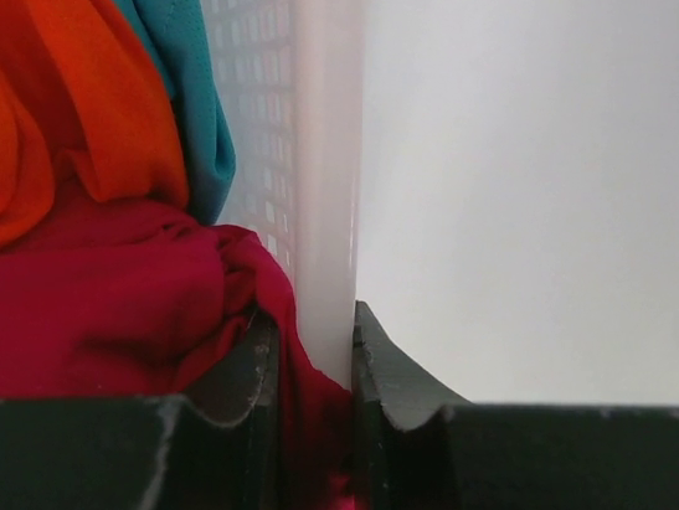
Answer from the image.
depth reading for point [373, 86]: 18.9 cm
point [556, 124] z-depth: 21.0 cm
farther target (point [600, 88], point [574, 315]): Point [574, 315]
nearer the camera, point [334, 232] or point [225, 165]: Point [334, 232]
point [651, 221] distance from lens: 23.8 cm
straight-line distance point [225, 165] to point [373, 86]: 7.3 cm
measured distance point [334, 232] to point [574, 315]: 19.5 cm
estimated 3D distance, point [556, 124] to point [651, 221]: 7.6 cm
